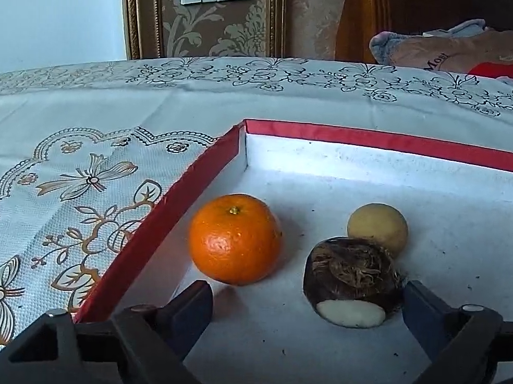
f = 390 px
Q: If only the left half of the picture were kept, would the dark peeled corm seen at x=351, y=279 be cropped out?
[A] yes
[B] no
A: A
Q: In the camera's view, should the gripper head left or right to get from the dark peeled corm to the orange seen at x=234, y=239?
[A] left
[B] right
A: A
Q: Suppose the orange seen at x=234, y=239 is centered in the frame; which way should the camera turn to center the yellow-green fruit seen at x=377, y=222 instead, right or left?
[A] left
[B] right
A: B
